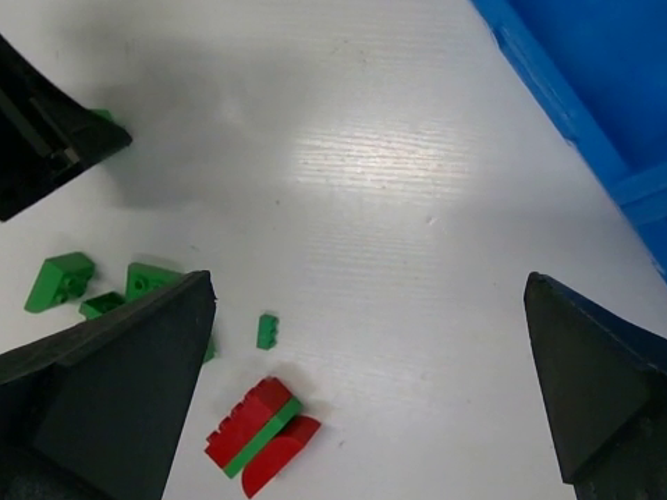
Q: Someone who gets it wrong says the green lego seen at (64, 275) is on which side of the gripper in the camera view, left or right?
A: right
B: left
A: A
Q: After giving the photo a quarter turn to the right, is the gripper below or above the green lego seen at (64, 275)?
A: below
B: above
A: A
